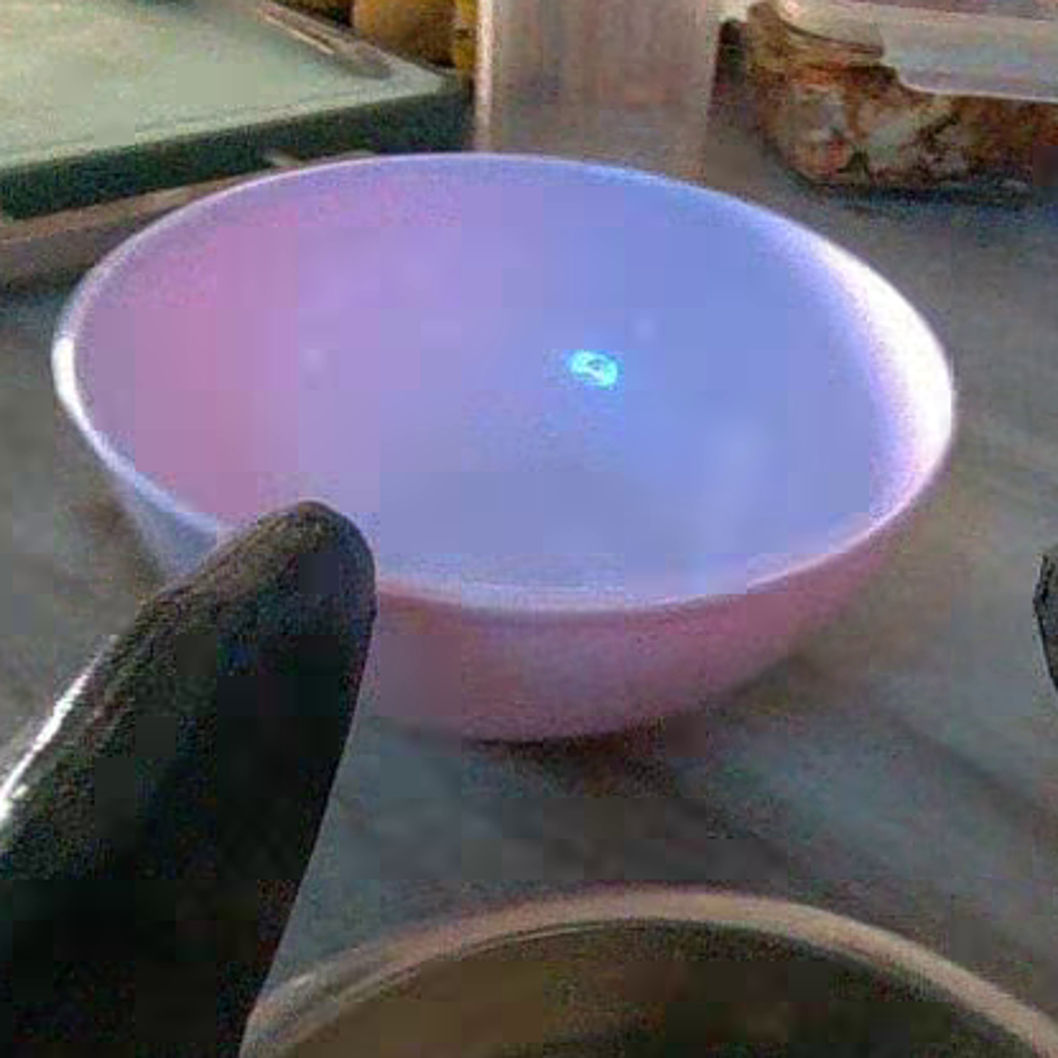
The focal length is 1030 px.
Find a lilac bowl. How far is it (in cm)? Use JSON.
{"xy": [628, 421], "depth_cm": 21.9}
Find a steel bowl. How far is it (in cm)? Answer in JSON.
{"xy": [620, 1003], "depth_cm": 12.4}
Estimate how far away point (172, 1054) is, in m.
0.065
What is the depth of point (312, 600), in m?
0.085
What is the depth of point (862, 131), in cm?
37.5
